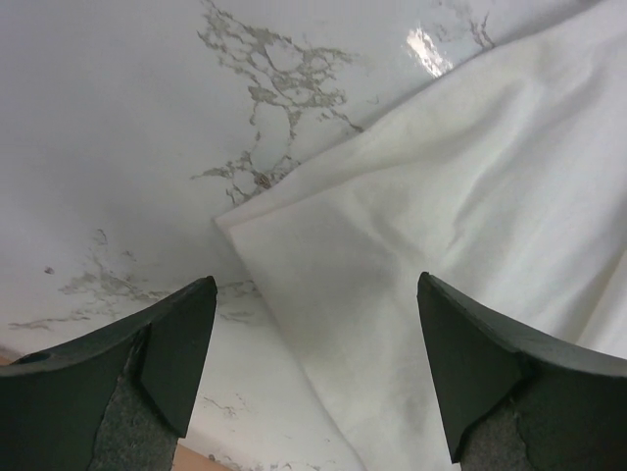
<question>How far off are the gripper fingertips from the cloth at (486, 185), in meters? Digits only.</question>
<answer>0.079</answer>
